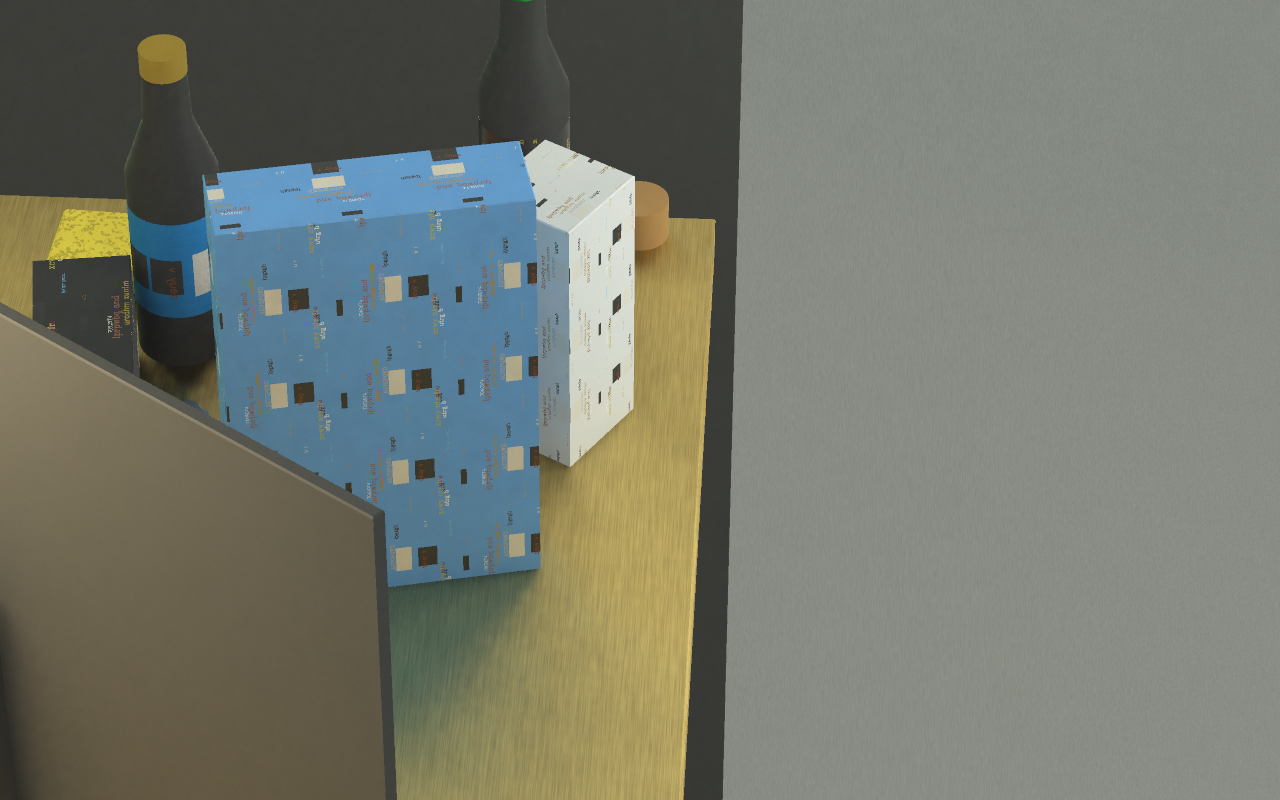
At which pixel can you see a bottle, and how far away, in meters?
(169, 211), 2.698 meters

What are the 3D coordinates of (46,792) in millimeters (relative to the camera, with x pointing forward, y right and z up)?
(2268, -316, -209)

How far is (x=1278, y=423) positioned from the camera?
4203mm

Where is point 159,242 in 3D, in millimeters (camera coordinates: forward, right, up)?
(2715, -306, 100)

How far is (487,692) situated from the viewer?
2543mm

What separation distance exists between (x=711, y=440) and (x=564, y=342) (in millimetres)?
840

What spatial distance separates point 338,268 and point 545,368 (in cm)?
24.8

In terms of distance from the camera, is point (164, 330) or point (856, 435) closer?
point (164, 330)

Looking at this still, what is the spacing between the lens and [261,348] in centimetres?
247.7

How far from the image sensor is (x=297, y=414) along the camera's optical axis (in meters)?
2.51

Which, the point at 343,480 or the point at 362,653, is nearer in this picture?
the point at 362,653

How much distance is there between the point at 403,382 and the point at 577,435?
0.21 m

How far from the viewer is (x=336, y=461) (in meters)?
2.54

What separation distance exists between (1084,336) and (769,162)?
428mm

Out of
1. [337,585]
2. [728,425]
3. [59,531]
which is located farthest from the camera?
[728,425]

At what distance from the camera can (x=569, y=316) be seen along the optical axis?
2.62m

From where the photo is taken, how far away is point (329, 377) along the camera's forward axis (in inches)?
98.42

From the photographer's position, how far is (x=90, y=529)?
2103 millimetres
